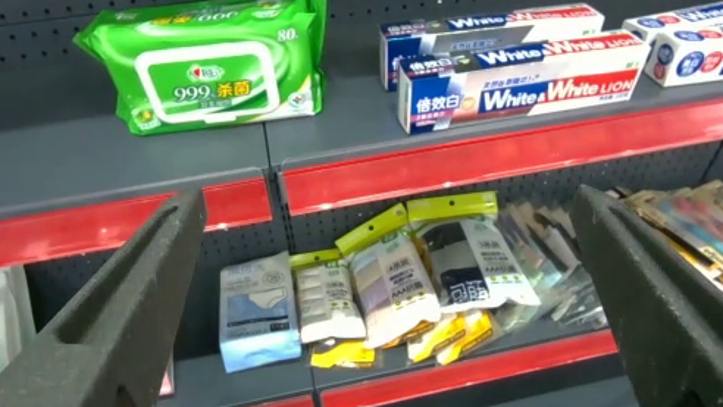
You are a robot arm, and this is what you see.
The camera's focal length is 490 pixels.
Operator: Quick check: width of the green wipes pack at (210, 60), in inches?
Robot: about 4.2 inches
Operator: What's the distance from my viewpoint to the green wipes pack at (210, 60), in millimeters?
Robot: about 416 millimeters
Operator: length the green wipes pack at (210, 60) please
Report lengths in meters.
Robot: about 0.185 meters
